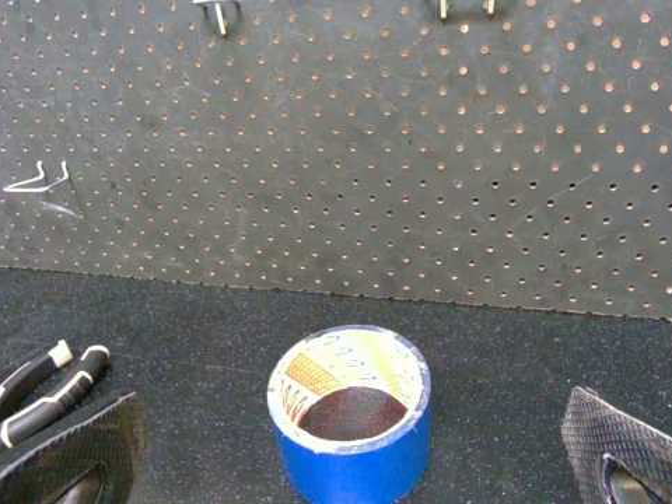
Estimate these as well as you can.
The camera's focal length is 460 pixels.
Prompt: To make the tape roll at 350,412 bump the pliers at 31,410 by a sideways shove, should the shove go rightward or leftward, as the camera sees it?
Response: leftward

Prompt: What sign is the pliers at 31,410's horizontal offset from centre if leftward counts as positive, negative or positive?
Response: positive

